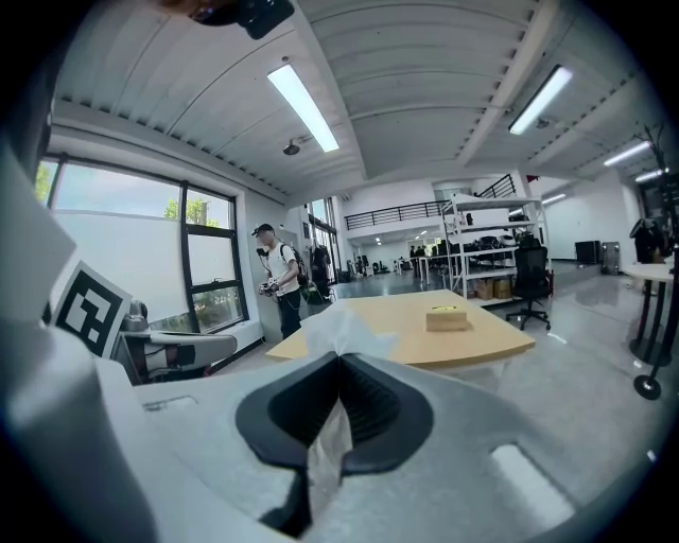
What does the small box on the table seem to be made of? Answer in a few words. Light-coloured wood
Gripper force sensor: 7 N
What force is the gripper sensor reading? The gripper force sensor is reading 7 N.
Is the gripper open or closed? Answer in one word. Closed
what's the real distance the box at x=447, y=317 to pixel x=216, y=169 282 cm
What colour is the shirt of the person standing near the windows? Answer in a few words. White
